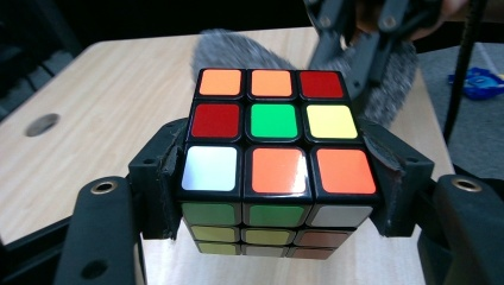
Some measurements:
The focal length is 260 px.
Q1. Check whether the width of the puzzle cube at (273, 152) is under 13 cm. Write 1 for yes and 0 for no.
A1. 1

